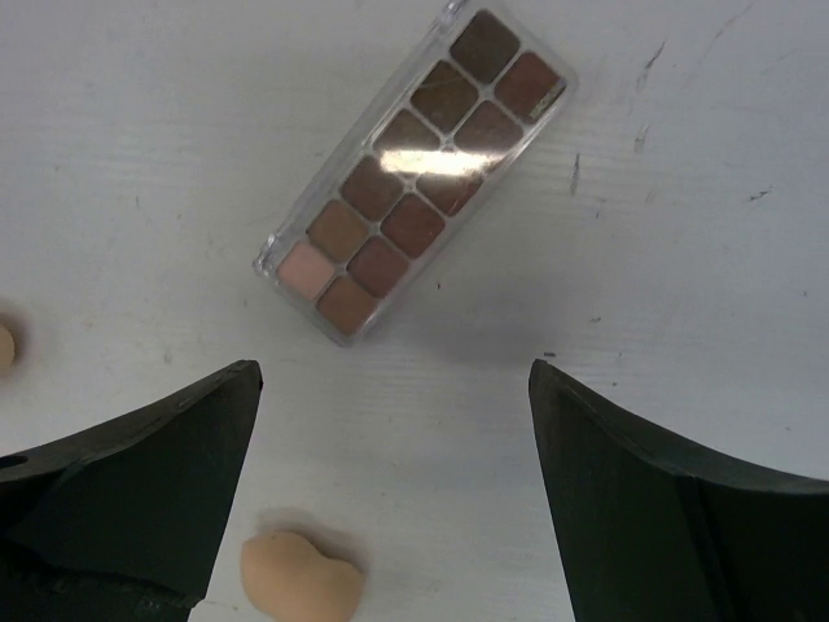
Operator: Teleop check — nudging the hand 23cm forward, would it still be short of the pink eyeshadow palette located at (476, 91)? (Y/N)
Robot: N
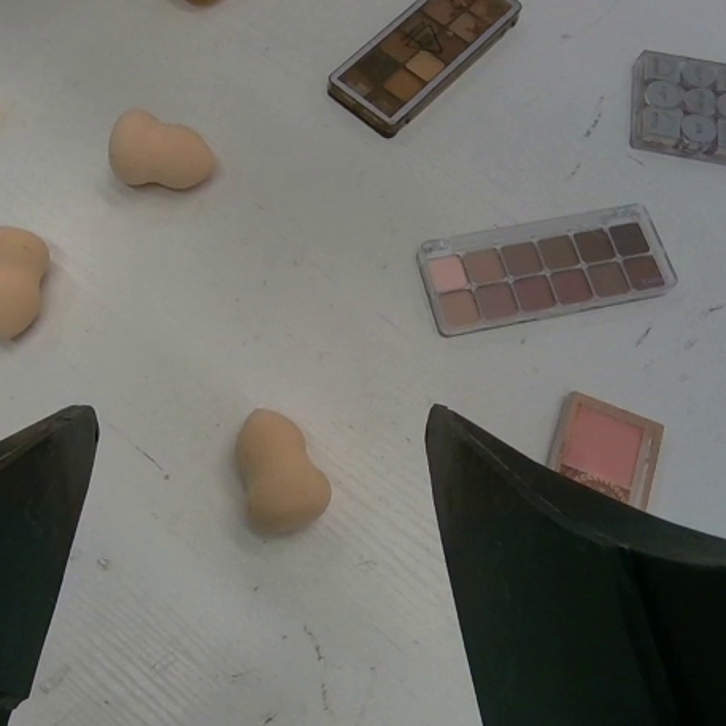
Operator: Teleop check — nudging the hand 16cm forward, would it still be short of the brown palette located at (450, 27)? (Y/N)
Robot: Y
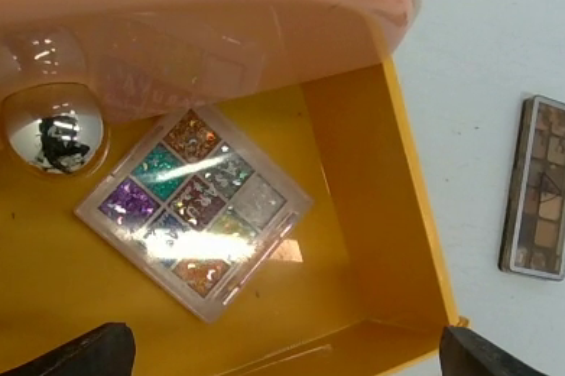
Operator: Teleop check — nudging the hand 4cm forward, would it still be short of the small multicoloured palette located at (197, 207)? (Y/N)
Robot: Y
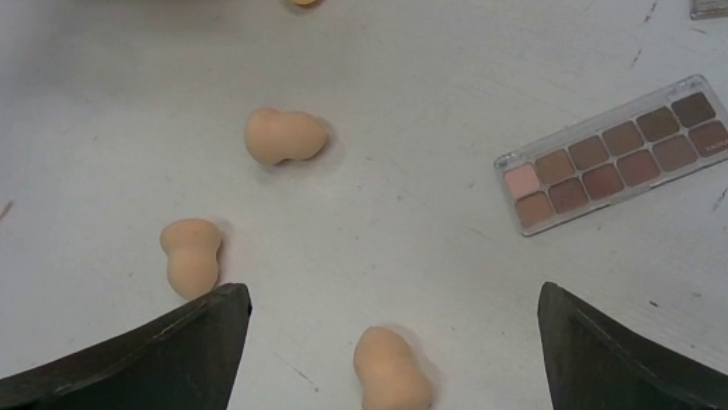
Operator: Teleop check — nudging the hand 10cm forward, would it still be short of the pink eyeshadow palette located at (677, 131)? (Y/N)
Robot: Y
